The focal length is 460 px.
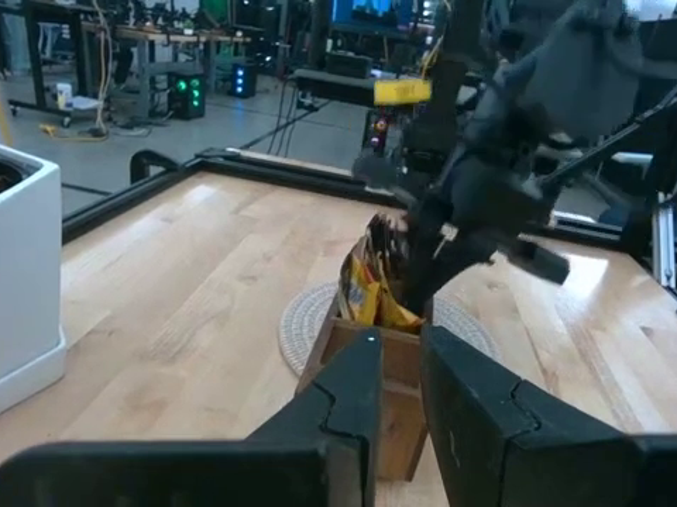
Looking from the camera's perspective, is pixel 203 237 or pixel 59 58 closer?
pixel 203 237

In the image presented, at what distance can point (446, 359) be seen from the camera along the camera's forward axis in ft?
0.275

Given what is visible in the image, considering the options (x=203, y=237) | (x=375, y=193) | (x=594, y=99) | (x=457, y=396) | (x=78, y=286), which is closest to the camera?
(x=457, y=396)

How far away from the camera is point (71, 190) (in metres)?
2.494

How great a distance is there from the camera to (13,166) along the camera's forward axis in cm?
29.6

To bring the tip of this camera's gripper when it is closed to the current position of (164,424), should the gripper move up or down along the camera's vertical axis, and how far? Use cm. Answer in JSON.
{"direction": "down", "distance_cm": 9.0}

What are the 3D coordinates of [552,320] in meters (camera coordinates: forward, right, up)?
(0.476, 0.228, -0.071)

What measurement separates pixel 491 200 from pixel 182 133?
12.291 ft

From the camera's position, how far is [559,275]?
0.335 metres

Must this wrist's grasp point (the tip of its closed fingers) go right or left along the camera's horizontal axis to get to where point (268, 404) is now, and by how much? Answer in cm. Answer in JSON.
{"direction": "left", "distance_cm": 6.3}

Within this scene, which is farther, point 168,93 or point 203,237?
point 168,93

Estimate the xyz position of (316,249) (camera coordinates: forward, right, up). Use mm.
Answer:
(547, -26, 4)

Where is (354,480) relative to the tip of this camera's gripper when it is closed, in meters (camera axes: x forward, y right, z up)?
(-0.060, -0.012, -0.005)

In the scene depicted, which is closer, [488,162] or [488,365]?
[488,365]

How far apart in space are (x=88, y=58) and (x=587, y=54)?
13.293ft

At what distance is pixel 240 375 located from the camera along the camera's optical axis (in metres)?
0.345

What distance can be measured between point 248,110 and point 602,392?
467.6cm

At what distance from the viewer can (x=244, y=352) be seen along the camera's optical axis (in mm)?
368

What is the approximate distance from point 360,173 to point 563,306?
1.048 feet

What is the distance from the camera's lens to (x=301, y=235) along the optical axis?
1.897 feet

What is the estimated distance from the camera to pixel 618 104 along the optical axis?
25.7 cm

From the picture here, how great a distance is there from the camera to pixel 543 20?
293mm

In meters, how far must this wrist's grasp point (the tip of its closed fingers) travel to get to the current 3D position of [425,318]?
0.208

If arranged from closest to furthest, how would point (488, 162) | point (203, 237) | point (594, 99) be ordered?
point (594, 99)
point (488, 162)
point (203, 237)

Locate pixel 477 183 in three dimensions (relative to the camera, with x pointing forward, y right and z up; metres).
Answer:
(0.291, 0.089, 0.045)

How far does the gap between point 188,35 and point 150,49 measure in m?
0.319

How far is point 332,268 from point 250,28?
14.118 feet
